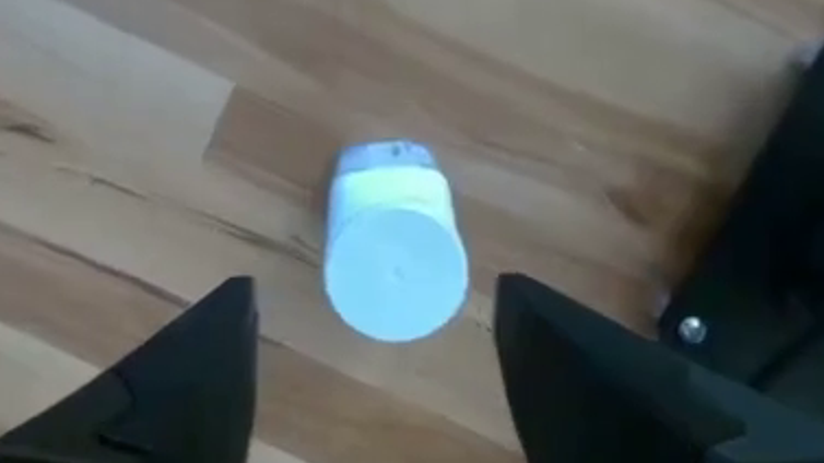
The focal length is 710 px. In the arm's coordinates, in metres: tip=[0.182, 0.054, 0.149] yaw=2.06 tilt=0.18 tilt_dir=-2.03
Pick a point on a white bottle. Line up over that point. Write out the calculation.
White bottle: at (390, 243)
Spot straight below the gripper: (395, 176)
Offset right in the image ≈ -0.001 m
Offset up in the image ≈ -0.014 m
Image right, in the arm's axes = (cos(yaw), sin(yaw)) = (cos(2.06), sin(2.06)) = (-0.470, 0.883)
Image up, in the arm's axes = (-sin(yaw), cos(yaw)) = (-0.883, -0.470)
Move = offset right · image right + offset up · image up = -0.001 · (-0.470, 0.883) + (-0.014) · (-0.883, -0.470) = (0.013, 0.006) m
New position = tip + move = (0.182, 0.054) + (0.013, 0.006) = (0.195, 0.060) m
Distance to move = √(0.013² + 0.006²) = 0.014 m
Lined up already (within 0.02 m)? 0.014 < 0.02, so yes
